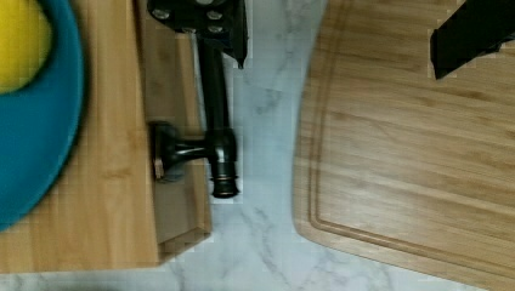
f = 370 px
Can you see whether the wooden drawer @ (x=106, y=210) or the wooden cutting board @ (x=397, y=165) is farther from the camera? The wooden cutting board
